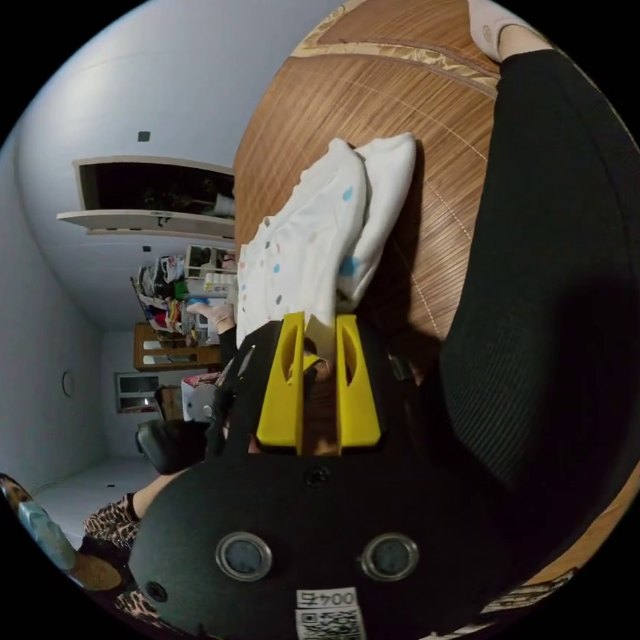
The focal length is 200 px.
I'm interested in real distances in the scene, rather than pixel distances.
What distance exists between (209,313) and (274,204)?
75.5 cm

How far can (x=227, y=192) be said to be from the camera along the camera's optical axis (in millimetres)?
3191

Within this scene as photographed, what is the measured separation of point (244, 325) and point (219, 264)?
2.674m

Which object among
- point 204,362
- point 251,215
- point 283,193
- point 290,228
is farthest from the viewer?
point 204,362

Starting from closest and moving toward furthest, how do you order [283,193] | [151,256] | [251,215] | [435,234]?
1. [435,234]
2. [283,193]
3. [251,215]
4. [151,256]

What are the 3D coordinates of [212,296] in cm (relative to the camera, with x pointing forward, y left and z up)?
(286.8, 165.7, 37.4)

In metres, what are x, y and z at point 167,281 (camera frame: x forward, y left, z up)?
(2.485, 2.258, 0.577)

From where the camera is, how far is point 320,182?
1.059 feet

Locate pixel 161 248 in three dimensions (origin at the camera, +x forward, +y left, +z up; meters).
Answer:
(2.415, 2.410, 1.095)

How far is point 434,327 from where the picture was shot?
0.206 m

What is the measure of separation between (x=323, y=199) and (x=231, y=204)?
144.41 inches

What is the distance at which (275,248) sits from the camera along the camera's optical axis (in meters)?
0.452

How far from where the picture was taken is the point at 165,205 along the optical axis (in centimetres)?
254.0

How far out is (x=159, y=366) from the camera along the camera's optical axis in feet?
13.503

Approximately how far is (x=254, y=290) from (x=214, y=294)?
8.998 ft

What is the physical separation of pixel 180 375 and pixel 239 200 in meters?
5.251

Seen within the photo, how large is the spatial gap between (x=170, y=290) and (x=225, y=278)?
903mm

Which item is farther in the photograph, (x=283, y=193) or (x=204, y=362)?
(x=204, y=362)

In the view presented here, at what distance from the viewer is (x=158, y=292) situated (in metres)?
2.544

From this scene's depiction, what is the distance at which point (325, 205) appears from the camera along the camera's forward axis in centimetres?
30.4

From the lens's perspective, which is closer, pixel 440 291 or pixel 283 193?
pixel 440 291

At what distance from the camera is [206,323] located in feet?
8.929

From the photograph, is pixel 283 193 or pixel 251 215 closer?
pixel 283 193
